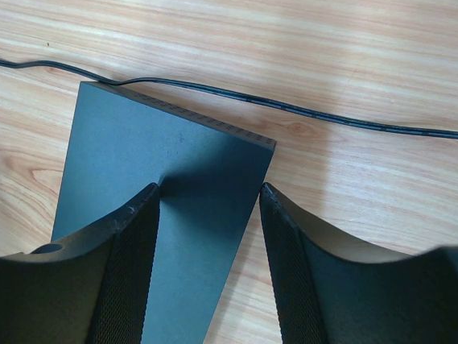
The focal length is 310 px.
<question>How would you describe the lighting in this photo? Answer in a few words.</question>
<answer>Bright, with soft shadows</answer>
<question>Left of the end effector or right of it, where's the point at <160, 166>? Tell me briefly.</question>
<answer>Left, no doubt.</answer>
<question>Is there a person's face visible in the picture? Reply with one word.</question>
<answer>No</answer>
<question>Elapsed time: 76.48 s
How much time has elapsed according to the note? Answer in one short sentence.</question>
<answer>The elapsed time is 76.48 s.</answer>
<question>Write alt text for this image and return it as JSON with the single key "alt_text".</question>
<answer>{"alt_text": "Two black gripper fingers over a dark, flat rectangular object on a light wood-grain surface, with a thin black cable running past it."}</answer>
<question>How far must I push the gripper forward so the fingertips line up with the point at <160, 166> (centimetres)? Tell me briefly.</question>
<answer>About 0.8 centimeters along the axis.</answer>
